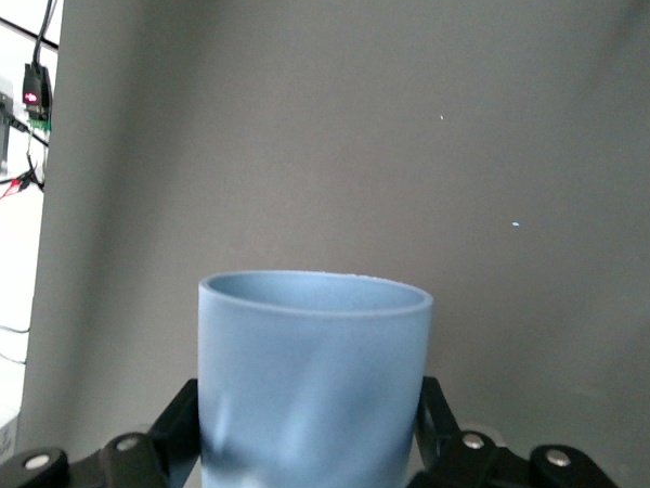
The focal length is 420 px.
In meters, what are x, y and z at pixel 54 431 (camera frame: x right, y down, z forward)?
(-0.563, 0.390, 0.867)

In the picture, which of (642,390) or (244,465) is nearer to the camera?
(244,465)

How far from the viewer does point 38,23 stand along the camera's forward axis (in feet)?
1.85

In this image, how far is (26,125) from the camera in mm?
623

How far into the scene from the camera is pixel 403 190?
1.734 ft

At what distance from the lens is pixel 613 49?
0.43 meters

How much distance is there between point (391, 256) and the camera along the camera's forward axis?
1.844ft

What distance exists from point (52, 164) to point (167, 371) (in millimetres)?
382

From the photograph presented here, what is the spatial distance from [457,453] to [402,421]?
0.87 inches

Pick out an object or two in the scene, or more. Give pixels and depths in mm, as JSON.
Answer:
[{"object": "cup", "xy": [312, 390], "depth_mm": 108}]

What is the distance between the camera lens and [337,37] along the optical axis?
48.8cm

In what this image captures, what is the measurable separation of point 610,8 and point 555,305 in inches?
13.21

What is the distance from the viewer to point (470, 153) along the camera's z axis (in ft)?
1.62

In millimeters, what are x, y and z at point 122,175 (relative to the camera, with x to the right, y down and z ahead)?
(-296, -101, 617)

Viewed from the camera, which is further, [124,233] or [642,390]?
[124,233]

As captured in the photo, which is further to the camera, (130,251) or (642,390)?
(130,251)

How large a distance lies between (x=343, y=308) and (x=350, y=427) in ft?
0.25

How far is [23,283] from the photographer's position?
735 mm
